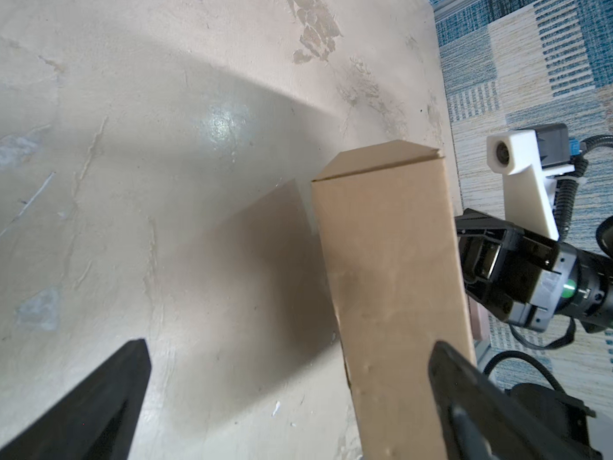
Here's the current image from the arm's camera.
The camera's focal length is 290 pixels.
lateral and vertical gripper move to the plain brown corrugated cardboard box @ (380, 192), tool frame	38 mm to the right and 32 mm up
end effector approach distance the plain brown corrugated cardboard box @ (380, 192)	48 mm
